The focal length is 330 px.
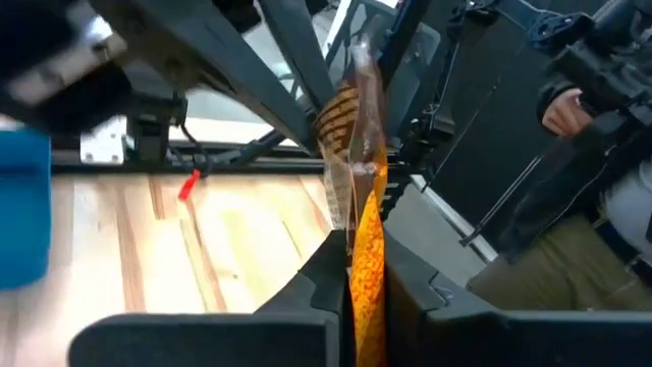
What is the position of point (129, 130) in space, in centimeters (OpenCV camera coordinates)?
(-28.7, -8.0, 47.2)

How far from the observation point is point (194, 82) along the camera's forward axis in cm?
12.8

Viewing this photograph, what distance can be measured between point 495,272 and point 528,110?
173.9cm

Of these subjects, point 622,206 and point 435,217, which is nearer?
point 622,206

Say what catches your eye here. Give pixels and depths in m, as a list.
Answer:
- person (601,194): 0.567 m

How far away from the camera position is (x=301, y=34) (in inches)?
4.00

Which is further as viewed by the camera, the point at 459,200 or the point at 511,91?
the point at 459,200

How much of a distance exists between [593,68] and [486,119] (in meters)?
2.00

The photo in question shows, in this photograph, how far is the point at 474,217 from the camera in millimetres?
2389

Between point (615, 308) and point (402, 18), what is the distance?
588 mm

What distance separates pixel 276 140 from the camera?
1.889 ft

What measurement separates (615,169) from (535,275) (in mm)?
233

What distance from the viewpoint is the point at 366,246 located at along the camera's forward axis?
7.9 cm

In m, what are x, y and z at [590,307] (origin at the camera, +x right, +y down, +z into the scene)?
(0.450, 0.207, 0.561)

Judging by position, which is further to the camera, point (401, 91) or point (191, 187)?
point (401, 91)

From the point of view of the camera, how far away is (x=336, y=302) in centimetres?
6.3

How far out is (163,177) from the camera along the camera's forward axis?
51.0 cm

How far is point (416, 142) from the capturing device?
2.678 feet
